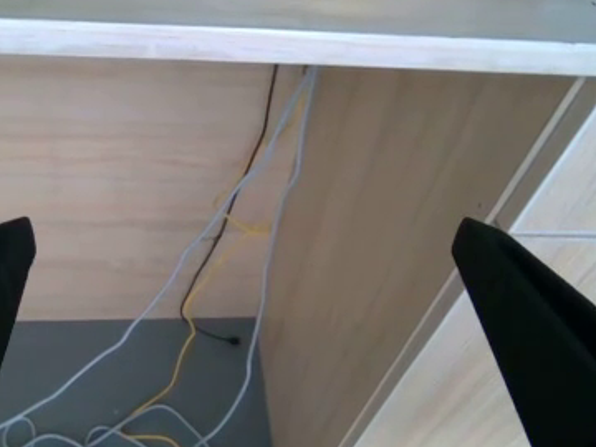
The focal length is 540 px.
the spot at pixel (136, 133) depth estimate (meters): 0.891
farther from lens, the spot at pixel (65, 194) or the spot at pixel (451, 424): spot at pixel (65, 194)
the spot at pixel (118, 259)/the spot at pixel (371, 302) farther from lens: spot at pixel (118, 259)
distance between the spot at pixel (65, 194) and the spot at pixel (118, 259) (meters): 0.193
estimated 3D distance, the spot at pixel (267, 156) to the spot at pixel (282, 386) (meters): 0.435
